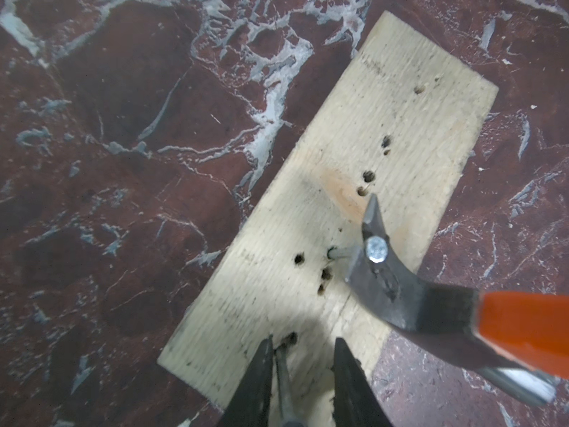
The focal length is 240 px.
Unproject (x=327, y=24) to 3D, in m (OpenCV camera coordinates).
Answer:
(0.033, -0.133, 0.176)

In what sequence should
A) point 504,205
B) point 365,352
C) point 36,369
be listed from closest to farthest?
point 365,352, point 36,369, point 504,205

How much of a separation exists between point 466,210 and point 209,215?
0.17 metres

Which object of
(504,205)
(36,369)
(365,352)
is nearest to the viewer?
(365,352)

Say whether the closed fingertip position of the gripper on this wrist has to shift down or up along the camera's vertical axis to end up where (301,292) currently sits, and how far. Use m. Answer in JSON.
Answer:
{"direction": "up", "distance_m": 0.018}

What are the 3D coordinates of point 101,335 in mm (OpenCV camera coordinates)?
(-96, 60, 135)

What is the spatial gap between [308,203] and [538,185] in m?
0.19

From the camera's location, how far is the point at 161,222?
5.75 inches

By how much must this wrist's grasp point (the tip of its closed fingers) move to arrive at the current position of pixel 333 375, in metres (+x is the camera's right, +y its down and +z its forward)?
(0.013, 0.014, 0.004)

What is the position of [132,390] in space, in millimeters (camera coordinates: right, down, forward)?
(-78, 86, 131)

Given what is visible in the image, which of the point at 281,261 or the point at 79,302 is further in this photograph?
the point at 79,302

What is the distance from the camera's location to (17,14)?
6.46 inches

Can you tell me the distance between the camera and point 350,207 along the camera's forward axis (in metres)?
0.11

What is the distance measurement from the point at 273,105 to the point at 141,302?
137 millimetres

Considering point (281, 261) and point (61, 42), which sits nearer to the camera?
point (281, 261)

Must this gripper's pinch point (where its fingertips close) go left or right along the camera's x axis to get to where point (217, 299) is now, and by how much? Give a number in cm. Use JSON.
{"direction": "left", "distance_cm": 3.5}

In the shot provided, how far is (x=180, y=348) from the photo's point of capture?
99mm

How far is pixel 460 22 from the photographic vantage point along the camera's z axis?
18.5cm

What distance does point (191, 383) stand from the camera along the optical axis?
9.7 centimetres

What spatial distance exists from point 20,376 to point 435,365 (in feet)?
0.73

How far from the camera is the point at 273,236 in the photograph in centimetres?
10.8

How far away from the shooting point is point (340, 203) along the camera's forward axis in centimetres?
11.2

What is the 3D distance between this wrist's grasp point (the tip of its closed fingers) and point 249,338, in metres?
0.02

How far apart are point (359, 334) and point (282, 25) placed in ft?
0.64

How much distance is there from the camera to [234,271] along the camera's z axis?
10.5 centimetres

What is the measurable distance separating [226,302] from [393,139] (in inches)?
4.27

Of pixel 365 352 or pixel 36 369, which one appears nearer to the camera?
pixel 365 352
